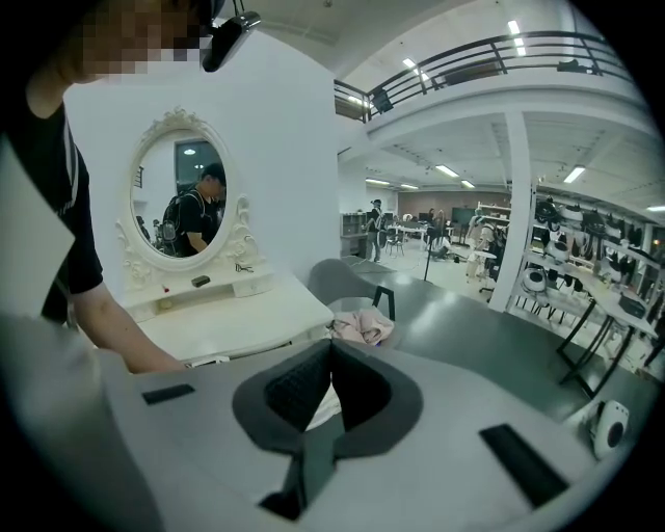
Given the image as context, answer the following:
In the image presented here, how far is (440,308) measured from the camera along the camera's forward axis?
1722 millimetres

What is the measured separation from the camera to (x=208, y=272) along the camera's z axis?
1.934 ft

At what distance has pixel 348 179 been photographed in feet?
12.987

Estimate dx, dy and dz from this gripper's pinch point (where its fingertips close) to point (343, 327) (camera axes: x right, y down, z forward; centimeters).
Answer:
(5.8, 25.8, 63.0)

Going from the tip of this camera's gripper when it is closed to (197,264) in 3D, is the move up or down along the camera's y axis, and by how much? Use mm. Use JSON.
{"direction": "up", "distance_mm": 53}

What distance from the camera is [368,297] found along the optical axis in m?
0.991

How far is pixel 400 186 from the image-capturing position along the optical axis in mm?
5066

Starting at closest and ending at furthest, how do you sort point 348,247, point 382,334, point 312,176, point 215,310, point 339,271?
1. point 215,310
2. point 382,334
3. point 312,176
4. point 339,271
5. point 348,247

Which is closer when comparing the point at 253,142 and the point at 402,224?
the point at 253,142

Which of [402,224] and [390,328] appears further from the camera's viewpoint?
[402,224]

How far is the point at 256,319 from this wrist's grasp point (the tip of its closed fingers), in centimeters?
47.4

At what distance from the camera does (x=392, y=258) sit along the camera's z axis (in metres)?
4.229

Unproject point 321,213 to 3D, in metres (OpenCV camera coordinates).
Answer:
(-0.065, -0.290, 0.868)

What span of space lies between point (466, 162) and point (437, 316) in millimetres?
3940

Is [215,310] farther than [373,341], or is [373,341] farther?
[373,341]

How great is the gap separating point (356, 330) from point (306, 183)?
2.621 feet

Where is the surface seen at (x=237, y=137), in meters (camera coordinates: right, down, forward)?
(-0.421, -0.559, 0.514)

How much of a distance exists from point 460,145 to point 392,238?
326.0 centimetres

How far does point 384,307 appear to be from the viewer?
999 millimetres

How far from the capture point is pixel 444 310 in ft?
5.503

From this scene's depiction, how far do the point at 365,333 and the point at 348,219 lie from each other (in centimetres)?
353.5

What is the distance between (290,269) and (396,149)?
3616 millimetres

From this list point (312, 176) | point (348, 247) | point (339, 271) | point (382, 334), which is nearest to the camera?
point (382, 334)

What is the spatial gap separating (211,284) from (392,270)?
9.710 feet

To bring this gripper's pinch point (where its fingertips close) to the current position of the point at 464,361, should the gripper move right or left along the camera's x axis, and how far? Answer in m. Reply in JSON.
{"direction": "right", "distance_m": 1.120}

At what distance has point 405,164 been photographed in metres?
3.696

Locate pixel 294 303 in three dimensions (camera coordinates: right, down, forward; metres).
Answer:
(-0.145, 0.149, 0.572)
